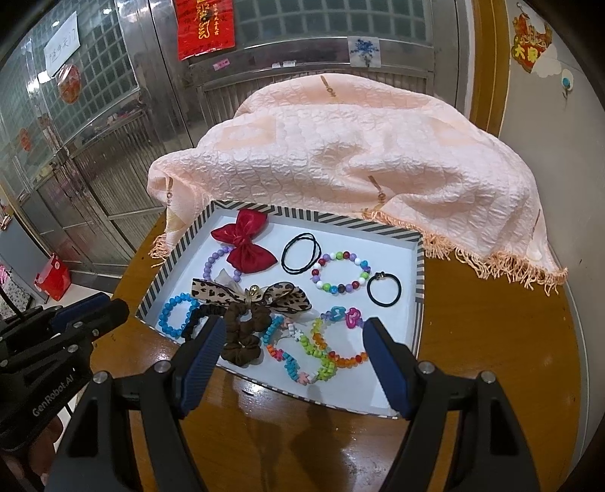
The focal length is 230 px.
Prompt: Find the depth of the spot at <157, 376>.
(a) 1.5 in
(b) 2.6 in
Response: b

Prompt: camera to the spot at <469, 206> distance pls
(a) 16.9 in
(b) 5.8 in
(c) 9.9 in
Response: c

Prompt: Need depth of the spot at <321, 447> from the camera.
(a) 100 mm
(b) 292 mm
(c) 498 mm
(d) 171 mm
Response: d

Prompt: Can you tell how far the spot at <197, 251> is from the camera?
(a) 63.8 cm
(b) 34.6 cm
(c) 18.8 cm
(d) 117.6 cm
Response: b

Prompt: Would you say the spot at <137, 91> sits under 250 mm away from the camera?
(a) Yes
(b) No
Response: b

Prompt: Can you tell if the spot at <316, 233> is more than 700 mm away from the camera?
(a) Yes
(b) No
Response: b

